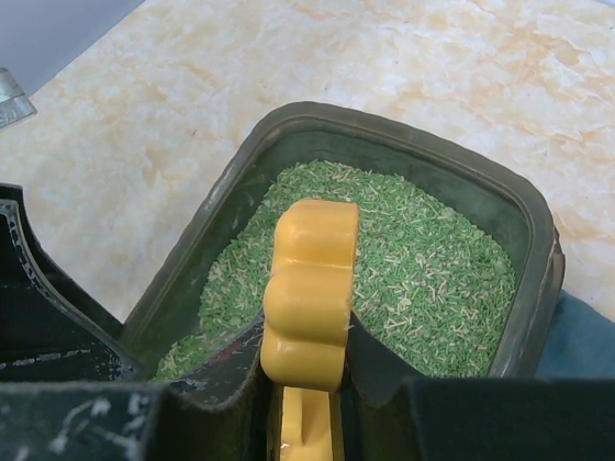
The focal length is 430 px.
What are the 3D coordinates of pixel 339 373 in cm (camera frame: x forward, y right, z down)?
(8.4, 0.6, 2.8)

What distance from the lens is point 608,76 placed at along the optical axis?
0.414 m

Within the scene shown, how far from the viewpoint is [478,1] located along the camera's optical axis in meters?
0.479

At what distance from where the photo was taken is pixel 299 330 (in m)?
0.083

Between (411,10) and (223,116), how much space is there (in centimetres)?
24.4

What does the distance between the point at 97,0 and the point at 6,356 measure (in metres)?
0.534

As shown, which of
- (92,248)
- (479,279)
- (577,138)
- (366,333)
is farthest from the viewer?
(92,248)

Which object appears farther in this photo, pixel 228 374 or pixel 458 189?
pixel 458 189

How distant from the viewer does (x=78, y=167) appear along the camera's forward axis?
18.65 inches

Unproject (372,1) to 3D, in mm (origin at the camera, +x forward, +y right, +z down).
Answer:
(503, 76, -266)

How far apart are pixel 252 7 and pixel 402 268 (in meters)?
0.390

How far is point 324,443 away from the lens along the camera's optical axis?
18.5 centimetres

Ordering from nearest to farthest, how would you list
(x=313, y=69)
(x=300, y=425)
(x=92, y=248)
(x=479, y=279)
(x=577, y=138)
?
(x=300, y=425) → (x=479, y=279) → (x=577, y=138) → (x=92, y=248) → (x=313, y=69)

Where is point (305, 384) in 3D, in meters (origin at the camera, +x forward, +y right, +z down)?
(0.087, 0.000, 0.032)

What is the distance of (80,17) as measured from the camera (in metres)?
0.573

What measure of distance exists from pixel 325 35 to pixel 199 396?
1.620 feet

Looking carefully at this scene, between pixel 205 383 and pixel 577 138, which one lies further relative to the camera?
pixel 577 138

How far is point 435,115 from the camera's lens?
1.404 ft

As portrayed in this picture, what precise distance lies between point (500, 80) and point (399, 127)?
0.211 metres

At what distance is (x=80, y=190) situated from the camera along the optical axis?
0.461 metres

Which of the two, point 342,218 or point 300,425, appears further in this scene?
point 300,425

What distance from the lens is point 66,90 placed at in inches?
20.63

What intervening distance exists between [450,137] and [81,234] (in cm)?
37.9
